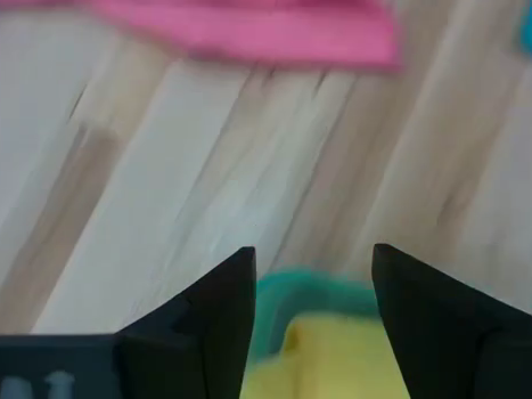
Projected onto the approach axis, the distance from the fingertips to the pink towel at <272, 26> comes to 0.118 metres.
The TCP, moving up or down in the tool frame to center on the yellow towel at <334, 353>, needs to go 0.063 metres down.
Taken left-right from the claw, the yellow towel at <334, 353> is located 0.014 metres to the right.
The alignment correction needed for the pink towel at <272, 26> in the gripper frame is 0.013 metres to the left and 0.074 metres up.
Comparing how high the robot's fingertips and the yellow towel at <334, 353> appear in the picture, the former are higher.
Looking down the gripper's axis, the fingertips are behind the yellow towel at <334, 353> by 0.031 metres.
